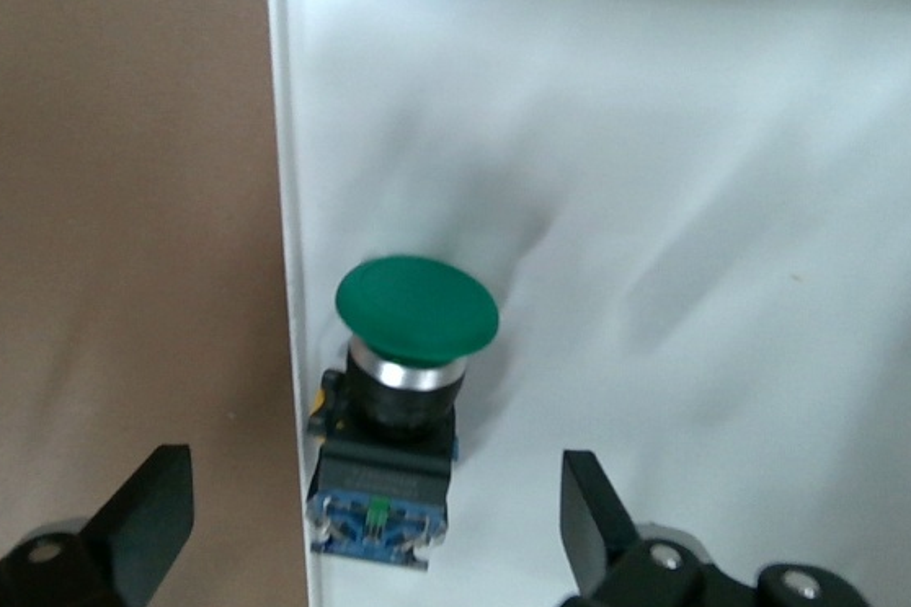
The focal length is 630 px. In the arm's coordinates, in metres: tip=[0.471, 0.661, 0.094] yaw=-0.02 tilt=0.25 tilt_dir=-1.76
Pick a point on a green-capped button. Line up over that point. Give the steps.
Green-capped button: at (422, 314)
Going straight down, the gripper lands at: (388, 416)
Offset right in the image ≈ 0.009 m
Offset up in the image ≈ 0.025 m
Image right, in the arm's axes = (cos(yaw), sin(yaw)) = (cos(-0.02), sin(-0.02)) = (1.000, -0.020)
Image up, in the arm's axes = (-sin(yaw), cos(yaw)) = (0.020, 1.000)
Move = offset right · image right + offset up · image up = 0.009 · (1.000, -0.020) + 0.025 · (0.020, 1.000) = (0.009, 0.025) m
Target = tip + move = (0.471, 0.661) + (0.009, 0.025) = (0.480, 0.686) m
Length of the move = √(0.009² + 0.025²) = 0.027 m
Lined up already (within 0.02 m)? 0.027 ≥ 0.02, so no
